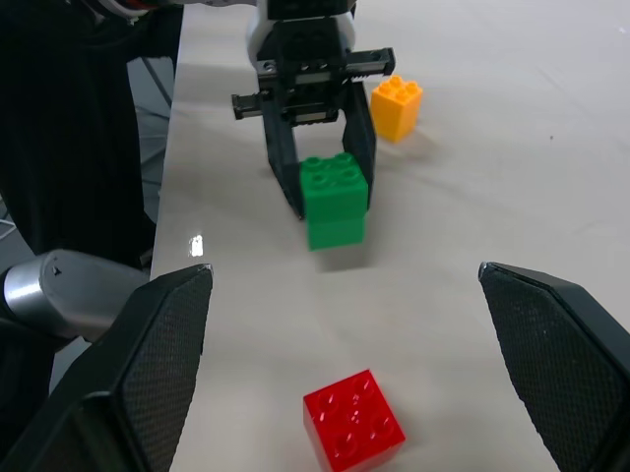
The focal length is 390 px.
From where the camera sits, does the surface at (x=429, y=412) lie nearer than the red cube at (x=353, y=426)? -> no
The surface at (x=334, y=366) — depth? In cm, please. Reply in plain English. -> The camera sees the surface at (x=334, y=366) at a depth of 19.2 centimeters.
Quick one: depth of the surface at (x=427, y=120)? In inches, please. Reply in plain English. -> The surface at (x=427, y=120) is at a depth of 13.2 inches.
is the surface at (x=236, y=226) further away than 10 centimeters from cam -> yes
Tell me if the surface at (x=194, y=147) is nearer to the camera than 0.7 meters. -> yes
